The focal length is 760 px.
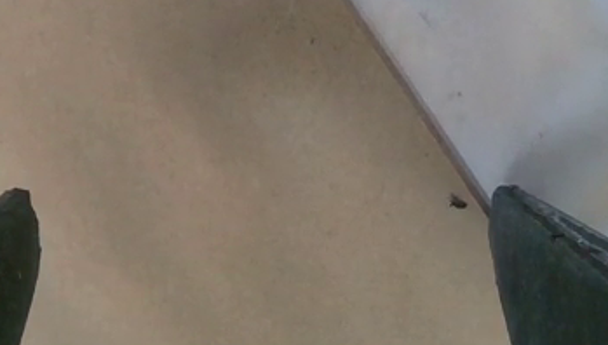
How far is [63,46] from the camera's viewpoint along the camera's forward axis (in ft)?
0.61

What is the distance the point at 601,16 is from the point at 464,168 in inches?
1.61

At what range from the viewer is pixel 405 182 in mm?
162

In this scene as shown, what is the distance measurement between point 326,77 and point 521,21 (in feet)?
0.14

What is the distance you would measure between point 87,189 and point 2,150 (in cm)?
3.1

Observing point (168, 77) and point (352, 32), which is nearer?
point (352, 32)

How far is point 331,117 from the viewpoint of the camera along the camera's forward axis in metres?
0.16

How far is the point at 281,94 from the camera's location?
0.17m

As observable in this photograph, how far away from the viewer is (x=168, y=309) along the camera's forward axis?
21.4 centimetres

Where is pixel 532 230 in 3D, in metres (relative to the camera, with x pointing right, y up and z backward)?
(0.038, -0.009, -0.128)

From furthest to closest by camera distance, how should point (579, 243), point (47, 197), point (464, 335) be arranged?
point (47, 197) → point (464, 335) → point (579, 243)

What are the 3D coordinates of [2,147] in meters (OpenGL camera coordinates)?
(-0.086, 0.007, -0.213)

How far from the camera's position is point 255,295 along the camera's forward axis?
19.7 centimetres

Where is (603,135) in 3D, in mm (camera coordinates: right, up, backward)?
(55, 7, -139)

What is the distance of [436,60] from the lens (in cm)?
14.6

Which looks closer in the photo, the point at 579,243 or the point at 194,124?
the point at 579,243

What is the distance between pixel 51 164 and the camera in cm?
20.8

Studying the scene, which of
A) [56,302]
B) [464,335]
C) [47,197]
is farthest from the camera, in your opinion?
[56,302]

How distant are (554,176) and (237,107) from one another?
70 mm

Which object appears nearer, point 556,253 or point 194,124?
point 556,253

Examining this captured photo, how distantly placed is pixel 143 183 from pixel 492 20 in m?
0.10

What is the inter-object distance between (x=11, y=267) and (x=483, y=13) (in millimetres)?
96

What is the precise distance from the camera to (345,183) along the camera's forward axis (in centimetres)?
16.9
